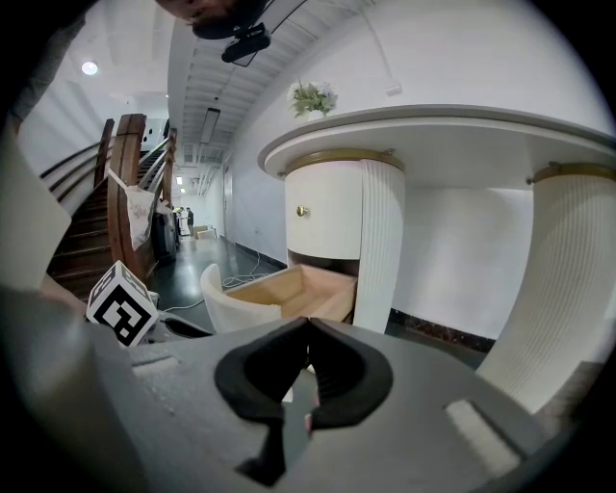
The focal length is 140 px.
Seen from the camera, the spot at pixel (256, 259) lies at a depth of 2.03 m.
The direct distance between the spot at pixel (213, 255) and the spot at pixel (269, 123) works out to 2.21 m.
Comparing the spot at pixel (315, 133) and the spot at pixel (208, 238), the smaller distance from the camera belongs to the spot at pixel (315, 133).
Looking through the camera, the spot at pixel (269, 123) is about 1.45 m away.
The spot at pixel (213, 255) is at a depth of 2.29 m.
